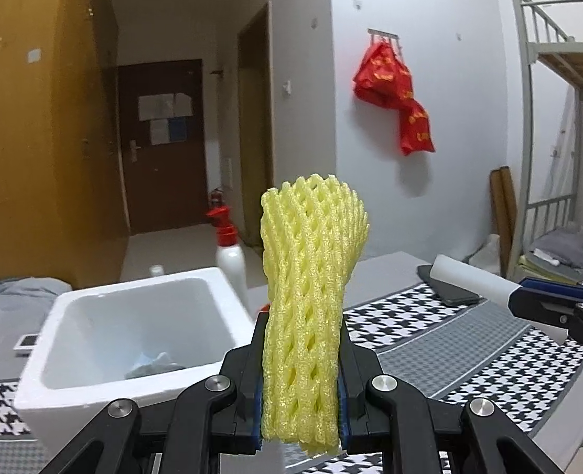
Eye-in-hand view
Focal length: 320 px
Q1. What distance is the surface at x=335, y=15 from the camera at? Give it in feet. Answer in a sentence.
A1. The surface at x=335, y=15 sits about 4.1 feet away.

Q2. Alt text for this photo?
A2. A fuzzy yellow object is held up in front of the camera in a room with a white open box and a checkered surface.

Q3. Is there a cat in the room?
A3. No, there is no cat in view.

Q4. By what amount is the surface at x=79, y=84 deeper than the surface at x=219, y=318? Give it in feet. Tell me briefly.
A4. 3.9 feet behind.

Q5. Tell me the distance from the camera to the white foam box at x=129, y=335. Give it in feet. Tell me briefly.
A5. 1.0 feet or so.

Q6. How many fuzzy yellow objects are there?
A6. Just one

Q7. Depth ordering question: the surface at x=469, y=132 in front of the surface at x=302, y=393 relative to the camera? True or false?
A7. False

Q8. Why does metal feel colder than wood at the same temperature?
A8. Metal conducts heat away from your skin faster than wood does.

